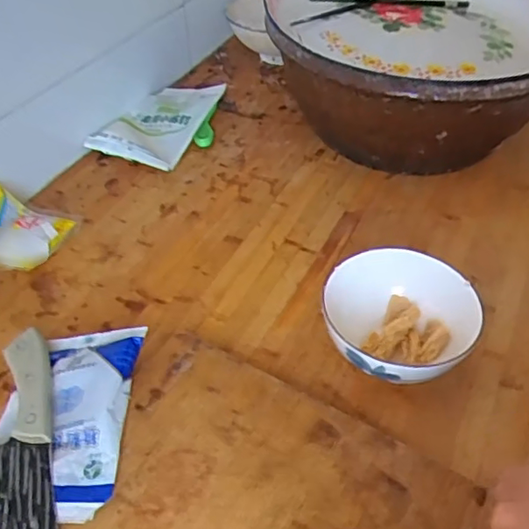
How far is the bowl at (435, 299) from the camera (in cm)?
55.1
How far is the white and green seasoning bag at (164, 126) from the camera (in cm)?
83.4
